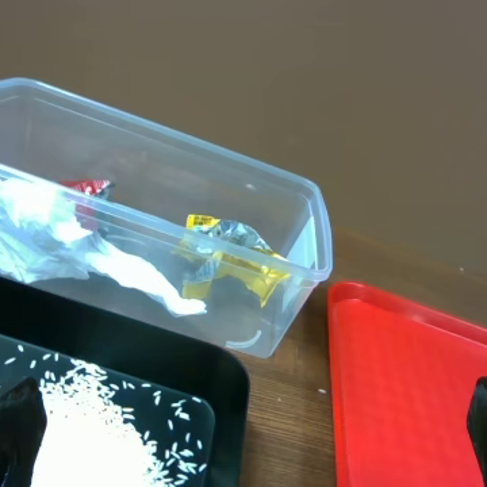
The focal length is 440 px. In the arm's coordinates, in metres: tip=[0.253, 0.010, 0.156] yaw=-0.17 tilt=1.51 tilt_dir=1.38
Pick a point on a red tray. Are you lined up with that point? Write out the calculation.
Red tray: at (411, 356)
Spot straight below the gripper: below the picture
Error right in the picture: about 0.216 m
Error up in the picture: about 0.250 m
Picture right, in the arm's axes = (cos(yaw), sin(yaw)) = (cos(-0.17), sin(-0.17)) = (0.986, -0.169)
Picture up, in the arm's axes = (-sin(yaw), cos(yaw)) = (0.169, 0.986)
Move = error right * picture right + error up * picture up = 0.216 * (0.986, -0.169) + 0.250 * (0.169, 0.986) = (0.255, 0.210) m
Goal = tip + move = (0.253, 0.010) + (0.255, 0.210) = (0.508, 0.220) m
Length of the move = sqrt(0.255^2 + 0.210^2) = 0.330 m
Lined up (within 0.02 m)? 0.330 >= 0.02, so no
